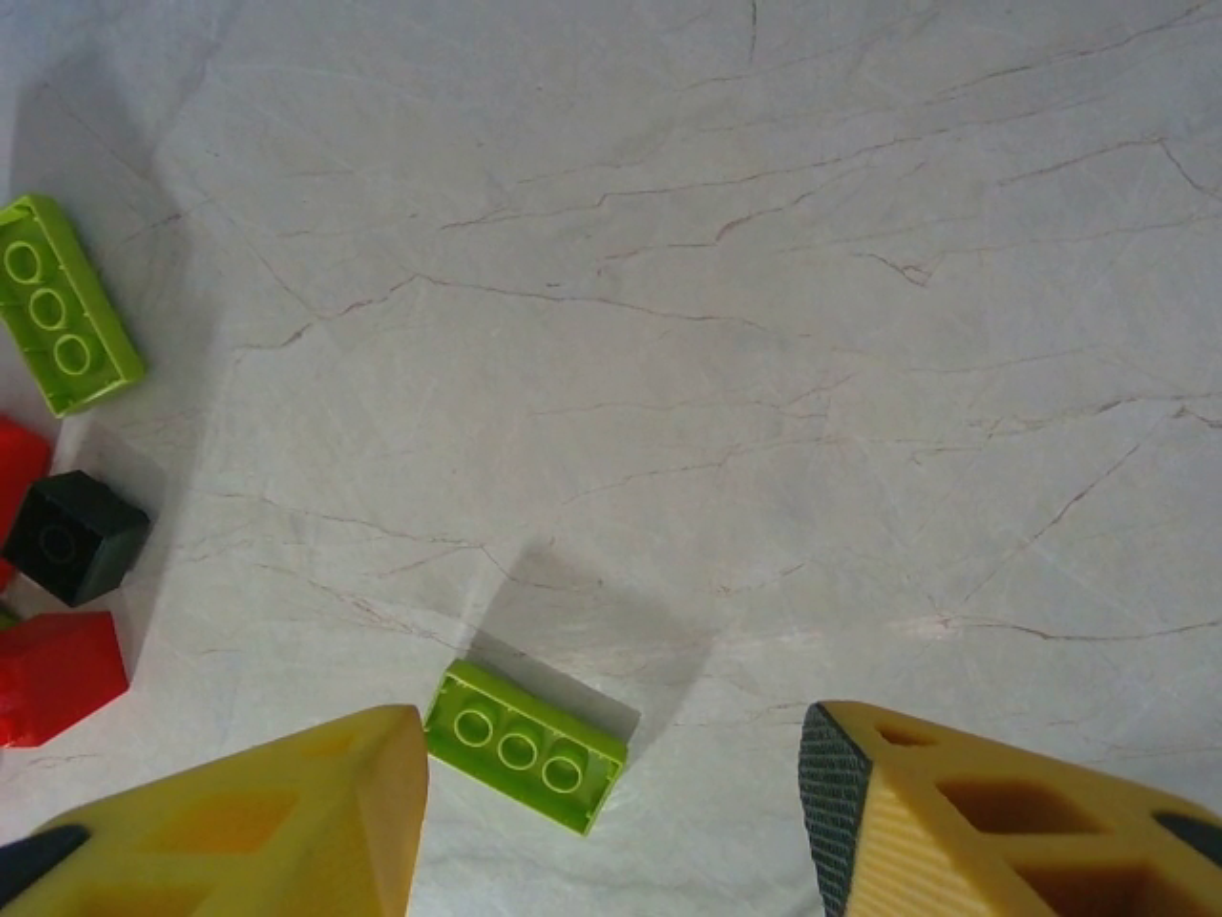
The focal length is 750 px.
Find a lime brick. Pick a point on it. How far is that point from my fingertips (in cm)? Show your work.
Where the fingertips would meet: pixel (614, 744), depth ≈ 9.3 cm
Lime brick: pixel (526, 746), depth ≈ 24.5 cm
Ahead = object depth - fingertip depth = 24.5 - 9.3 = 15.2 cm
Right of the fingertips ≈ -2.6 cm
Down from the fingertips ≈ 5.8 cm
Straight-line distance = √(ahead² + right² + down²) = √(15.2² + (-2.6)² + 5.8²) = 16.5 cm
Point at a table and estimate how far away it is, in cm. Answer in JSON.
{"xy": [764, 287], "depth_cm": 21.2}
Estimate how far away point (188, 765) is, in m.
0.28
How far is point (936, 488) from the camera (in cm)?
21.4
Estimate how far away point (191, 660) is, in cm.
27.1
